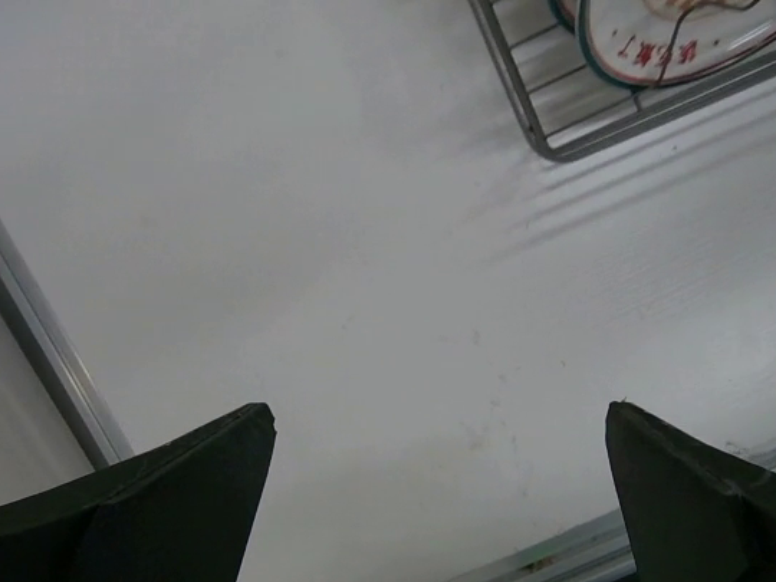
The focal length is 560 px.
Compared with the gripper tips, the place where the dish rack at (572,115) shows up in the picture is higher.
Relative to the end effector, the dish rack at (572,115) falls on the right.
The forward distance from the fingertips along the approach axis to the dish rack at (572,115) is 0.281 metres.
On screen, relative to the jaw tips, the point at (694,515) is lower.
